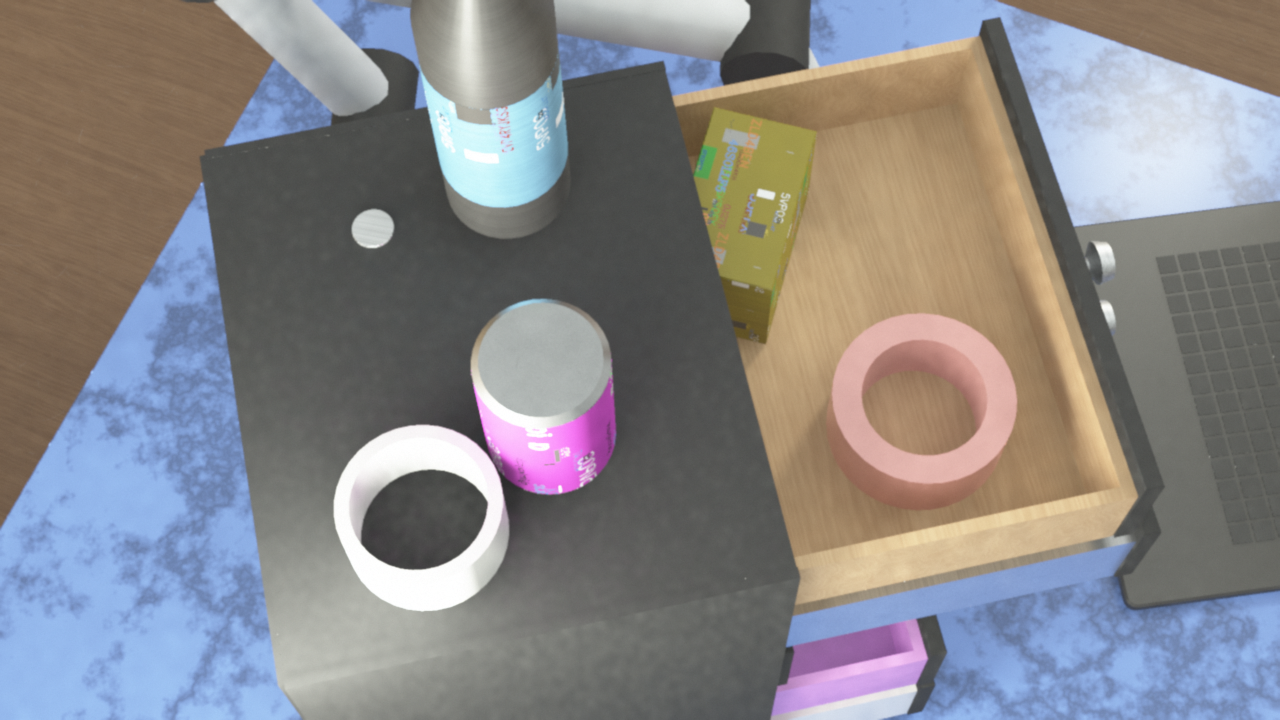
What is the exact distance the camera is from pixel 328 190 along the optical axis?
119.2 centimetres

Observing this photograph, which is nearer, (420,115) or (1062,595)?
(420,115)

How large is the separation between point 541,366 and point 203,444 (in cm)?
70.1

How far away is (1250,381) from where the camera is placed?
5.392 ft

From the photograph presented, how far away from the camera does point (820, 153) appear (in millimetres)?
1304

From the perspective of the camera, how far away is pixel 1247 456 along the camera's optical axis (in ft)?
5.303

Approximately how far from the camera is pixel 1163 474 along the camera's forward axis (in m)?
1.612

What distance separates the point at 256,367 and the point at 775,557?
1.059ft

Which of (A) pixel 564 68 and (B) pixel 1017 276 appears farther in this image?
(A) pixel 564 68

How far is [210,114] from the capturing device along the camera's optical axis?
2.645 meters

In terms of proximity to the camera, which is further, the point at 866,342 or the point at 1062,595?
the point at 1062,595

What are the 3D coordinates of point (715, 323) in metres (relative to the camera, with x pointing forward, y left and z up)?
(1.153, -0.045, 0.022)

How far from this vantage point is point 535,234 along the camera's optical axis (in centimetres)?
117.8

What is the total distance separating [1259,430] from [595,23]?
664 mm

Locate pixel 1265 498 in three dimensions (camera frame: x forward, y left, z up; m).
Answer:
(1.603, -0.513, -0.114)

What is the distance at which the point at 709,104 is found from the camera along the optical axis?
1248 mm

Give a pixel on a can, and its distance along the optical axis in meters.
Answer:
[545, 395], 1.017 meters

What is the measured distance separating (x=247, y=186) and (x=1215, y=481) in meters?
0.851
